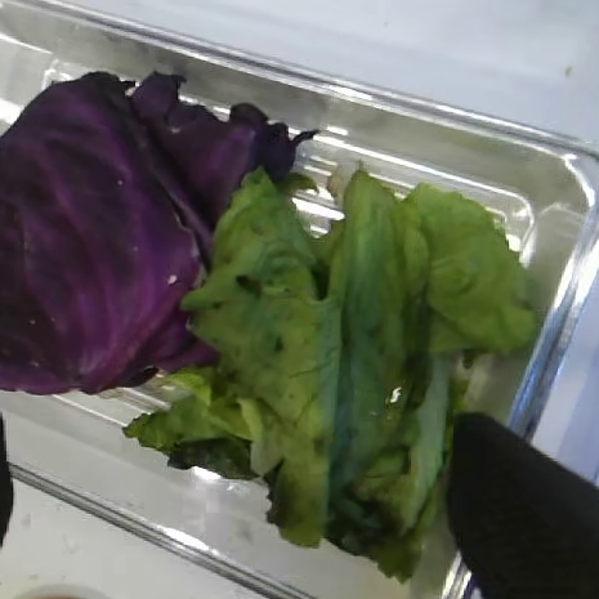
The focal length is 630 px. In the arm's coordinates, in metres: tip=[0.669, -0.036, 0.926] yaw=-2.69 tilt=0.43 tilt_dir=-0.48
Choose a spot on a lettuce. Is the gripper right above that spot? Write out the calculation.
Lettuce: pixel (356, 347)
Where the gripper would land: (280, 401)
Offset right in the picture ≈ 0.020 m
Offset up in the picture ≈ 0.014 m
Picture right, in the arm's axes = (cos(yaw), sin(yaw)) = (cos(-2.69), sin(-2.69)) = (-0.900, -0.436)
Picture up, in the arm's axes = (-sin(yaw), cos(yaw)) = (0.436, -0.900)
Move = offset right × picture right + offset up × picture up = 0.020 × (-0.900, -0.436) + 0.014 × (0.436, -0.900) = (-0.012, -0.021) m
New position = tip + move = (0.669, -0.036) + (-0.012, -0.021) = (0.657, -0.057) m
Length of the move = √((-0.012)² + (-0.021)²) = 0.024 m
Lined up (within 0.02 m)? 0.024 ≥ 0.02, so no
